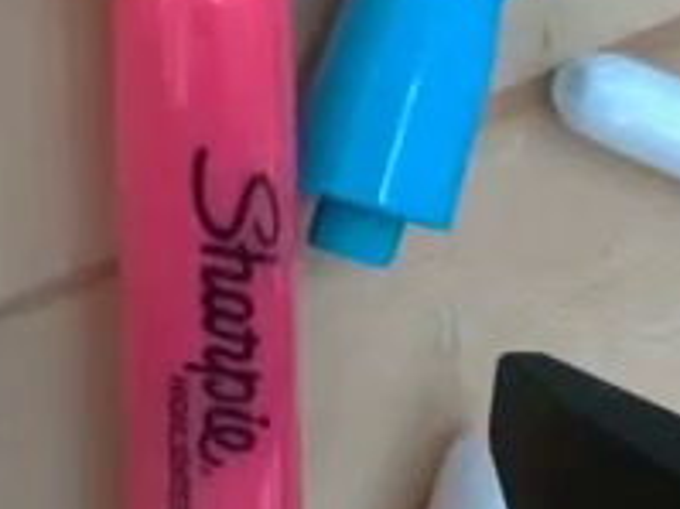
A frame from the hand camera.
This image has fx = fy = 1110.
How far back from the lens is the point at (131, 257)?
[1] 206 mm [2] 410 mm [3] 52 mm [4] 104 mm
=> [4] 104 mm
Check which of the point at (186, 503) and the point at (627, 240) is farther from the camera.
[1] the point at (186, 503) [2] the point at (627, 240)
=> [2] the point at (627, 240)
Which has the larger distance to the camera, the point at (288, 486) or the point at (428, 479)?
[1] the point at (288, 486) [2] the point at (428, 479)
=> [2] the point at (428, 479)
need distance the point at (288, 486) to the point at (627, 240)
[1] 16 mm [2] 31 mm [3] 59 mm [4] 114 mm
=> [3] 59 mm
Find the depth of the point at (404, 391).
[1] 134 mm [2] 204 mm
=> [1] 134 mm
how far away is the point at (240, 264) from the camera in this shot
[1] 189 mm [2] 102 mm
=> [2] 102 mm
